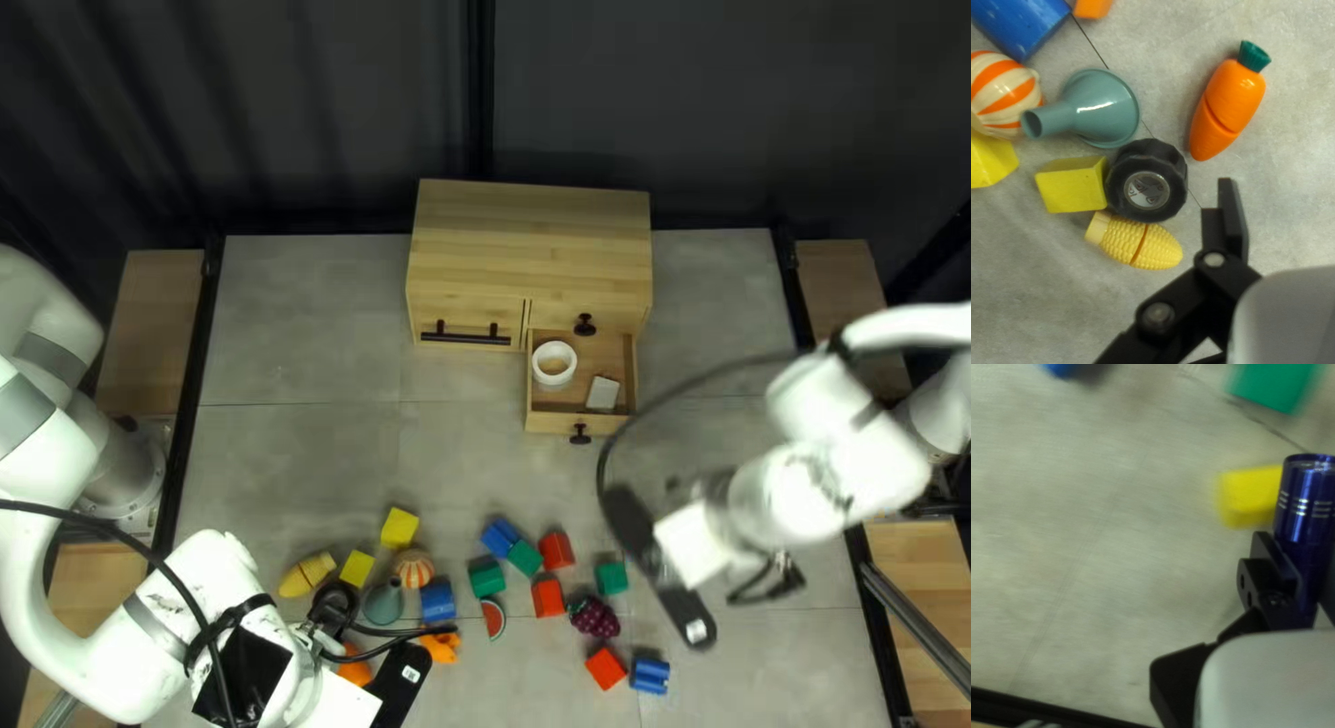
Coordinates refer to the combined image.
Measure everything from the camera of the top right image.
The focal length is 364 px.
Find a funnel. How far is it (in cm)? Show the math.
Pixel: (1104, 107)
Edge pixels: (1077, 135), (1087, 68)
Size in pixels = sqrt((1087 - 1077)^2 + (135 - 68)^2) = 68 px
True size ≈ 4.2 cm
Depth = focal length * true size / size in pixels = 364 * 4.2 / 68 = 22.5 cm
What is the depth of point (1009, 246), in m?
0.307
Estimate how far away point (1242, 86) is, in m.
0.212
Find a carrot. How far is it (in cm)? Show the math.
Pixel: (1230, 102)
Edge pixels: (1198, 160), (1258, 47)
Size in pixels = sqrt((1258 - 1198)^2 + (160 - 47)^2) = 128 px
True size ≈ 8.1 cm
Depth = focal length * true size / size in pixels = 364 * 8.1 / 128 = 23.0 cm
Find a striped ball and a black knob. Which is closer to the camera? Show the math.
Striped ball: pixel (992, 91), depth ≈ 19.2 cm
Black knob: pixel (1147, 185), depth ≈ 24.7 cm
Compare the depths: 19.2 < 24.7
Closer to the camera: striped ball
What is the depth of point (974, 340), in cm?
37.0
